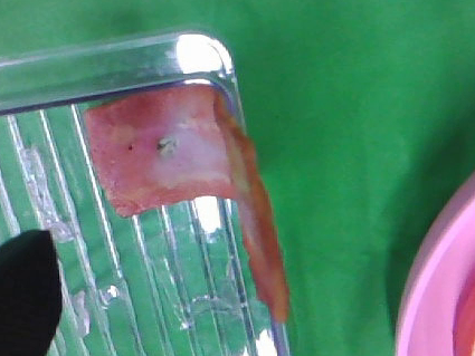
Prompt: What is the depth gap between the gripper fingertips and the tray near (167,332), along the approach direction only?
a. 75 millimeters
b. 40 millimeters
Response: a

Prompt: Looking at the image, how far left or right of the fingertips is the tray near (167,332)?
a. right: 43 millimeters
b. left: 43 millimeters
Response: b

